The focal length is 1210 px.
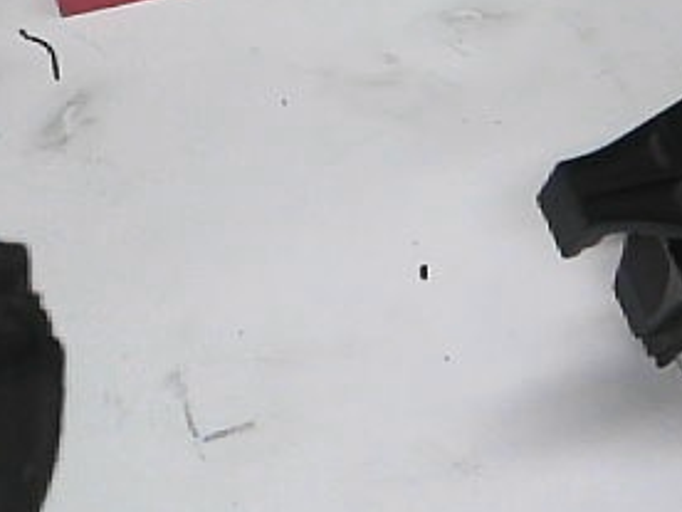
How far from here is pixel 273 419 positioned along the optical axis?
419mm

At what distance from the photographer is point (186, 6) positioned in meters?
0.52

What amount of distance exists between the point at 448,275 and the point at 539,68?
10.8cm

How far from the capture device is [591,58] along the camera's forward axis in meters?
0.50

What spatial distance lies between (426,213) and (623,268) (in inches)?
3.51

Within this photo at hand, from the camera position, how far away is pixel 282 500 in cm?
40.4

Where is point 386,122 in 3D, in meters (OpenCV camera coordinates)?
(0.018, -0.053, 0.484)

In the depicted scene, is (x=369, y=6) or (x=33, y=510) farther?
(x=369, y=6)

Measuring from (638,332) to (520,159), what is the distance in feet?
0.34

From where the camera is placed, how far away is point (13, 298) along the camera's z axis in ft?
0.33

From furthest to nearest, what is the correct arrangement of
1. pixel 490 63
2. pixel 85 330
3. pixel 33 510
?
pixel 490 63, pixel 85 330, pixel 33 510

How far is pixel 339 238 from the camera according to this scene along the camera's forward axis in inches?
17.94

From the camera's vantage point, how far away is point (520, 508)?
397 mm

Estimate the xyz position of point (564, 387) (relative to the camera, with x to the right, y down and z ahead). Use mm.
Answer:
(76, 44, 418)

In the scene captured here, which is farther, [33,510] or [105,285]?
[105,285]

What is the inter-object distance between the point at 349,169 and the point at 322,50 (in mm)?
64

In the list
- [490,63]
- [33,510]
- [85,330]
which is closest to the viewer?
[33,510]

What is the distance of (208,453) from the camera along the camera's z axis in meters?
0.41

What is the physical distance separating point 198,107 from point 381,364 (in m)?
0.14

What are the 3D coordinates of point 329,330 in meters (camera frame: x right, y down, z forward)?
(-0.004, 0.025, 0.435)

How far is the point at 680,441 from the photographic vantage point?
15.95 inches

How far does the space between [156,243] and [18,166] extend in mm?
67

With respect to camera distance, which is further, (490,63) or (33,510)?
(490,63)
